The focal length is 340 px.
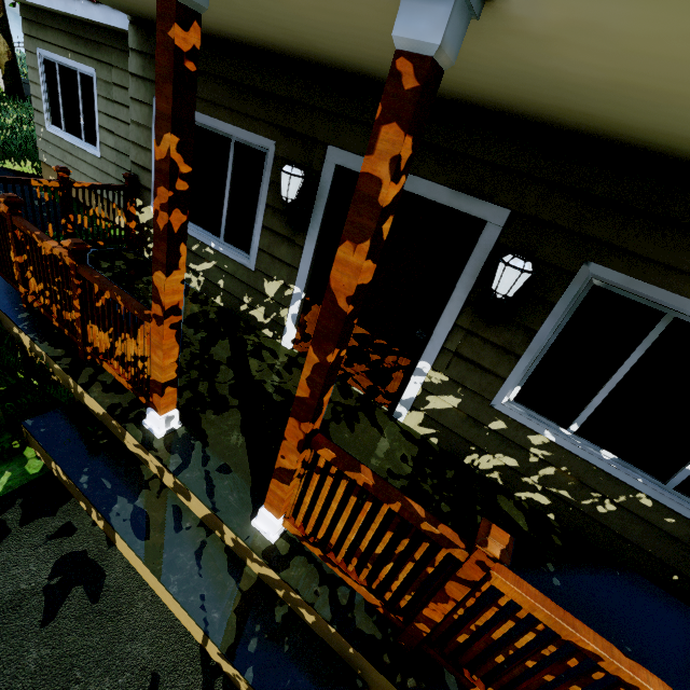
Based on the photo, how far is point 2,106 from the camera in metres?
11.9

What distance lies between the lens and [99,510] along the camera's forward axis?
231cm

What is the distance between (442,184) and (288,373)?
7.83 ft

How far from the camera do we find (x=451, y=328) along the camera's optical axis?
3.14 meters

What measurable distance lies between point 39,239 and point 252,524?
2884 millimetres

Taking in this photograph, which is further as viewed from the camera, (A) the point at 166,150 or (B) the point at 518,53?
(A) the point at 166,150

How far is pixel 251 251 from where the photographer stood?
4113 mm

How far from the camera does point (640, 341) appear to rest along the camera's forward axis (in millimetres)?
2494

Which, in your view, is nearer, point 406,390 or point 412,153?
point 412,153

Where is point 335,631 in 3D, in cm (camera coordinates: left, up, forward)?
(5, -164, 198)

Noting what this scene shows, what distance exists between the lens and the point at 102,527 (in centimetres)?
237

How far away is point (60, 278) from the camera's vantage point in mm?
2924

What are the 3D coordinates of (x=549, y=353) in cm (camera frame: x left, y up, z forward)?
(-167, -7, 283)

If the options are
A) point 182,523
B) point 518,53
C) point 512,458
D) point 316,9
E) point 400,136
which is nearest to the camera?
point 400,136

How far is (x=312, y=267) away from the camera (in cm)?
377

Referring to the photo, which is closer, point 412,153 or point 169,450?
point 412,153

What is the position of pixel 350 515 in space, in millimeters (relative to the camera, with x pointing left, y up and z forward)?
(-45, -1284, 2592)

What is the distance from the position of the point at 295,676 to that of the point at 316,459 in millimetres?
1341

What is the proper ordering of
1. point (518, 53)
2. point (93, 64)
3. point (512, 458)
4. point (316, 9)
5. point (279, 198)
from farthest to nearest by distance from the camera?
point (93, 64)
point (279, 198)
point (512, 458)
point (316, 9)
point (518, 53)

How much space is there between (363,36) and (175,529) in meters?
3.17

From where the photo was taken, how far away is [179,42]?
1.53m

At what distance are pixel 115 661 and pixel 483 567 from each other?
2057mm

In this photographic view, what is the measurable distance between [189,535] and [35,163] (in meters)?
10.6
